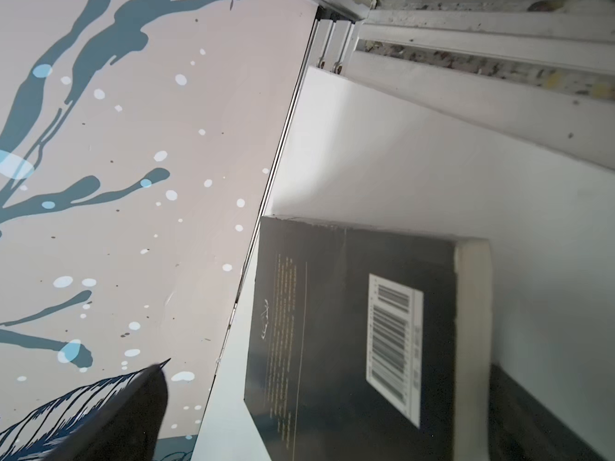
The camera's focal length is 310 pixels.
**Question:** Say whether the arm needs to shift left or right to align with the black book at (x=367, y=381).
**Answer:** right

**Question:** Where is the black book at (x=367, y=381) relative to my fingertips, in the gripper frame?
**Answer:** right 1.6 cm, down 2.3 cm, forward 1.7 cm

